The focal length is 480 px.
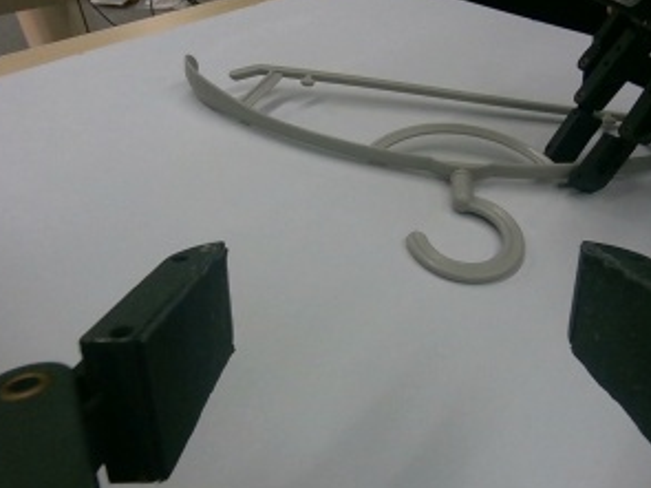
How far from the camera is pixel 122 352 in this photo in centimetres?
6.7

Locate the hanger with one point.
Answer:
(360, 146)

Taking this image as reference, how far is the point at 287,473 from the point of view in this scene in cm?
17.5

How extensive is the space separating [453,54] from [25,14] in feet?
6.046

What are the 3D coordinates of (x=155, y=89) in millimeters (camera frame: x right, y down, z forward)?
(-133, -122, 388)

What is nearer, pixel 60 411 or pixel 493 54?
pixel 60 411

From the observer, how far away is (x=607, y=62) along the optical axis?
277mm

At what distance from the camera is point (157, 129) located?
0.345m

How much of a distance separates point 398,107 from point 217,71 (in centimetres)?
15.8

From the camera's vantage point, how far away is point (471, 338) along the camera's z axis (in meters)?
0.217

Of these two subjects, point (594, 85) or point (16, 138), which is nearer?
point (594, 85)

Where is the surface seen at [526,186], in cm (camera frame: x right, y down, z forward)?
(13.1, -3.7, 30.1)

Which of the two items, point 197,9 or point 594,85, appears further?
point 197,9

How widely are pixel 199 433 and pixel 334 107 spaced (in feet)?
0.864

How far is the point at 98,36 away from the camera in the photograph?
0.509 metres

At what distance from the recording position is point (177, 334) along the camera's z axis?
77 mm

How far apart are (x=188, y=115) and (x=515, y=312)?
0.266m

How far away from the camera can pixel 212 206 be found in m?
0.285
